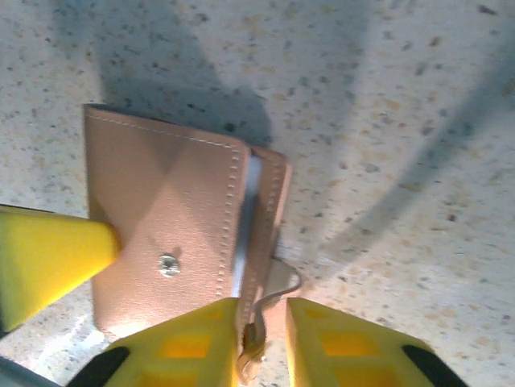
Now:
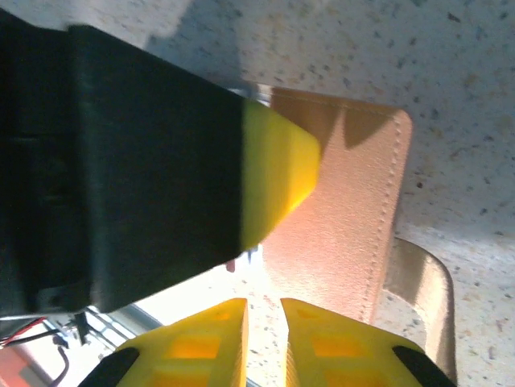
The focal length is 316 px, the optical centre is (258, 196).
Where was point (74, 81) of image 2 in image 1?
out of view
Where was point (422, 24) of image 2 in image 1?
[446, 20]
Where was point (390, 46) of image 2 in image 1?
[406, 49]
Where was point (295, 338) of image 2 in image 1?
on the gripper
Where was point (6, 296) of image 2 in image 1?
out of view
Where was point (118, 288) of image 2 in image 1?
moved
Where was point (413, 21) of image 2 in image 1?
[434, 17]
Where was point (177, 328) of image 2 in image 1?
on the gripper
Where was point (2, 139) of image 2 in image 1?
out of view
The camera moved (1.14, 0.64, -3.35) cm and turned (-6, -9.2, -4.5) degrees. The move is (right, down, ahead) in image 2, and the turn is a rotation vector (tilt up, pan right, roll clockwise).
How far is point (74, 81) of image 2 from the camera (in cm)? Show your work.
In image 1: out of view, so can't triangulate
Depth by eye ≈ 5.7 cm
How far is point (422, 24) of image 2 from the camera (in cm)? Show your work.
In image 1: (446, 20)
Lens distortion: small
Without the rotation = (446, 20) rotated by (6, 9.2, 4.5) degrees = (559, -32)
Shift in x = 559 − 422 = 137 px
Pixels from centre = 559 − 258 = 301 px
Depth = (focal length × move right − pixels from centre × move ahead) ÷ shift = (316 × 1.14 − 301 × (-3.35)) ÷ 137 = (360.24 − (-1008.35)) ÷ 137 = 1368.59 ÷ 137 = 10.0 cm
